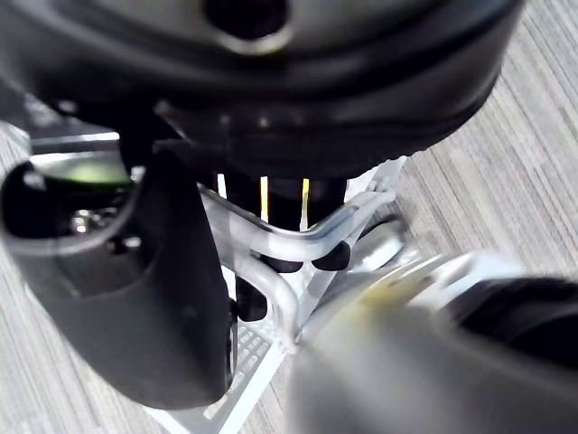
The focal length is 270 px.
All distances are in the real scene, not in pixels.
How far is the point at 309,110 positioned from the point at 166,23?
2.5 cm

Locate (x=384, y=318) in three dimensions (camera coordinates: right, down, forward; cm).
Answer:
(3.3, 3.6, 10.0)

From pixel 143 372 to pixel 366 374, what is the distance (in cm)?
8.6

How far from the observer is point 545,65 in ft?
1.70

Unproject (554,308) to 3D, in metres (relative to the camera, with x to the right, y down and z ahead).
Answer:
(0.072, 0.024, 0.074)

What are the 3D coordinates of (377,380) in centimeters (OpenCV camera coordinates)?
(3.2, 6.2, 10.5)

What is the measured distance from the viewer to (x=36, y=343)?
76.6 centimetres

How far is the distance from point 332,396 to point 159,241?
11.3cm

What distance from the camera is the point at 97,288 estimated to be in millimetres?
46

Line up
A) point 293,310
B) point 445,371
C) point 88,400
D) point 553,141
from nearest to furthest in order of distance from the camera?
point 445,371 → point 293,310 → point 553,141 → point 88,400

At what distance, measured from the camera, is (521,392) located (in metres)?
0.05

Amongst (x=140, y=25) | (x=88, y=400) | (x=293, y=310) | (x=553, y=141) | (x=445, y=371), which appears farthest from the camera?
(x=88, y=400)

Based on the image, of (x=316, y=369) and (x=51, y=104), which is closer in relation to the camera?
(x=51, y=104)

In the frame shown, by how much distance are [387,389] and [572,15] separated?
0.79 meters

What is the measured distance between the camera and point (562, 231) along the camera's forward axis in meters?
0.53

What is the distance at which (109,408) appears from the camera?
2.203 feet

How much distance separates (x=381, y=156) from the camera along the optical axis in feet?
0.21

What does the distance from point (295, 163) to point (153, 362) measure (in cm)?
5.6

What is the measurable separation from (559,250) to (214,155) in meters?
0.72

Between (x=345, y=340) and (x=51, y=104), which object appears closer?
(x=51, y=104)

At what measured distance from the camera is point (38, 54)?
38 mm

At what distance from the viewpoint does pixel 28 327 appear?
30.47 inches
